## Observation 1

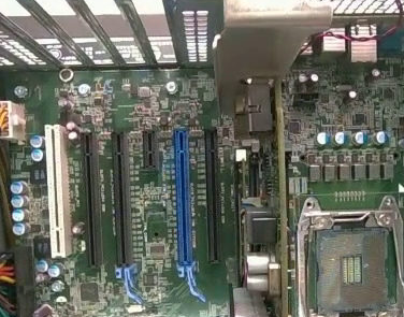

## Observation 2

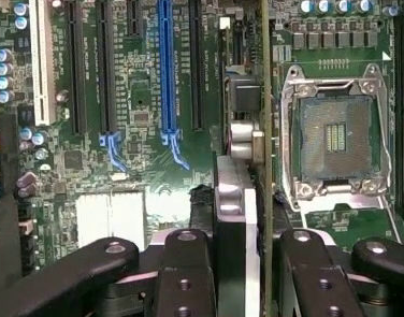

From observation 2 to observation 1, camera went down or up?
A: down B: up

B

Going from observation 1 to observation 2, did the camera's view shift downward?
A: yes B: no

A

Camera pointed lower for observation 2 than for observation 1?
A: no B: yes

B

